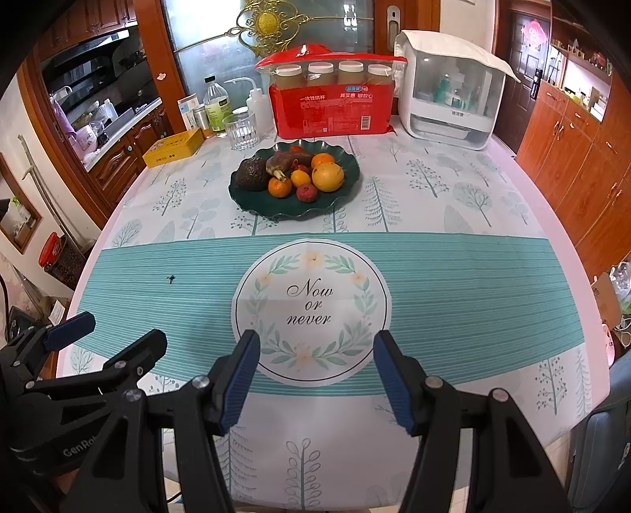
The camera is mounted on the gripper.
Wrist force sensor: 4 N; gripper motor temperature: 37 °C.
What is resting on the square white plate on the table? The plate is dark green and scalloped; it holds fruit.
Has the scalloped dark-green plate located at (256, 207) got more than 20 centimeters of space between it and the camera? yes
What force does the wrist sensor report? The wrist sensor reports a force of 4 N.
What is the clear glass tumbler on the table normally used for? Holding beverages for drinking.
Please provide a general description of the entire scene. A rounded table covered with a tree-patterned cloth and a teal central band stands in a home, with black gripper jaws visible in the foreground. Fruit, a glass, a bottle, a red package of jars and a white container are arranged towards the far side of the table. Wooden cabinets and a kitchen area are visible in the background.
